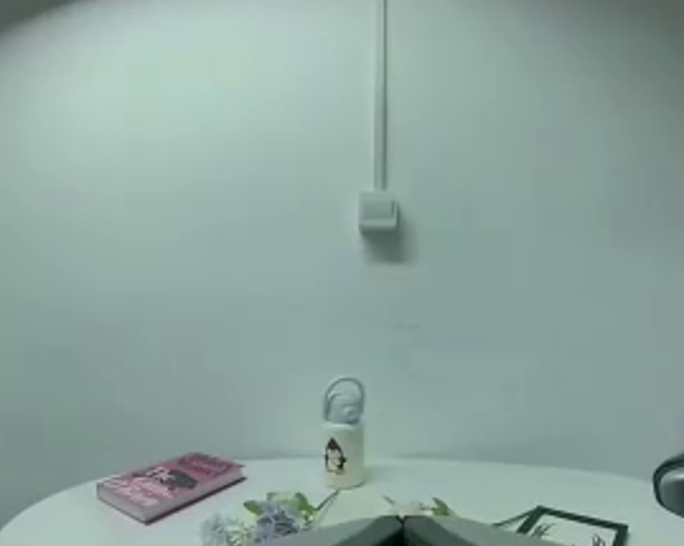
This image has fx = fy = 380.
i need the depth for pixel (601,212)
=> 33.2 inches
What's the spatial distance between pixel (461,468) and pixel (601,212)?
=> 28.6 inches
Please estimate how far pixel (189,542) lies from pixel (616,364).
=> 38.9 inches
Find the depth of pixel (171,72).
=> 40.1 inches
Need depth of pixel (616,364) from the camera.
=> 31.0 inches
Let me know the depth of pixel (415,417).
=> 32.6 inches
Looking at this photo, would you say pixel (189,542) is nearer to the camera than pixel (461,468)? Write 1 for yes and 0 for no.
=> 1
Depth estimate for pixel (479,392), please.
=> 32.2 inches
